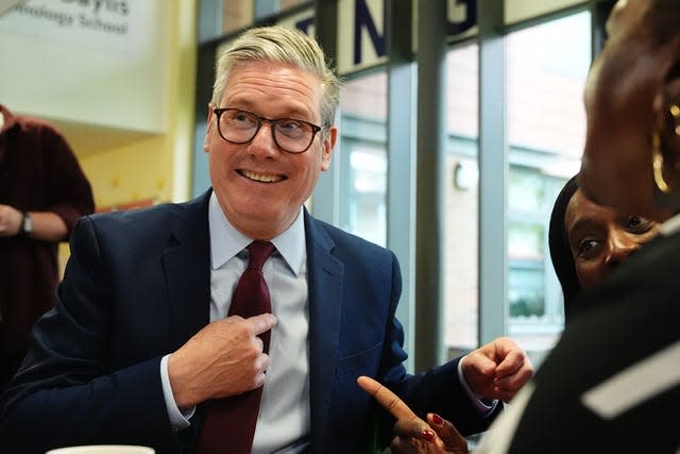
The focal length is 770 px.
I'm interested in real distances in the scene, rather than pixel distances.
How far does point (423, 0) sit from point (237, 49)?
112 inches

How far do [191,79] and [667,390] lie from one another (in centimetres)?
620

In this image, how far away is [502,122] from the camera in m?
4.14

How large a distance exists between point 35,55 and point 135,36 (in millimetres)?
788

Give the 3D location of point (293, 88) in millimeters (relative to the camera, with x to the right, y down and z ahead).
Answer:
(-100, -300, 1669)

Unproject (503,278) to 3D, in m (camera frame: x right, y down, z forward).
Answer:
(0.87, 0.27, 4.12)

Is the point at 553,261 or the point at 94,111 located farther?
the point at 94,111

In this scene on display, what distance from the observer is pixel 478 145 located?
13.5ft

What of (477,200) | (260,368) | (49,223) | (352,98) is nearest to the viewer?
(260,368)

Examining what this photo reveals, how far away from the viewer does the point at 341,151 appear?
18.6 feet

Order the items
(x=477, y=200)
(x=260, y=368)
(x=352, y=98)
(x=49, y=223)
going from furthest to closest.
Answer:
(x=352, y=98) > (x=477, y=200) > (x=49, y=223) > (x=260, y=368)

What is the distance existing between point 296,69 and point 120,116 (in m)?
4.58

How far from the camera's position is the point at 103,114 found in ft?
19.2

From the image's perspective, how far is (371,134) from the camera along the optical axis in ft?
19.4

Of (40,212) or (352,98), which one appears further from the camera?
(352,98)

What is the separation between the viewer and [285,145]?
1.66 metres

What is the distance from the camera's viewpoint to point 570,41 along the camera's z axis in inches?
273

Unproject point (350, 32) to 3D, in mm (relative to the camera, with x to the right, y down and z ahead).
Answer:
(68, -1312, 5191)

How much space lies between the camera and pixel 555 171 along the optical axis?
7.72 meters

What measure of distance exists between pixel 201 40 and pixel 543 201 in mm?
3417

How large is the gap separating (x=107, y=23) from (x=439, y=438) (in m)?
5.36

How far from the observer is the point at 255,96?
1627 millimetres

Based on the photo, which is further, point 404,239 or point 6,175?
point 404,239
